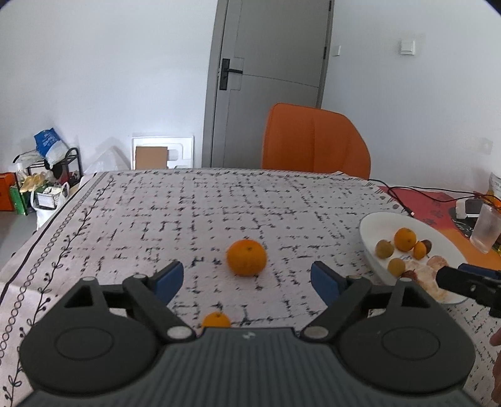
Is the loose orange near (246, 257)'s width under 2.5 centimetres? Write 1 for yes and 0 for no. 0
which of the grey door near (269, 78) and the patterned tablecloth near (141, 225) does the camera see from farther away the grey door
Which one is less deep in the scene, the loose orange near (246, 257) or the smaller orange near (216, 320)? the smaller orange
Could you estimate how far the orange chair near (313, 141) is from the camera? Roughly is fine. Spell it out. eighty-two centimetres
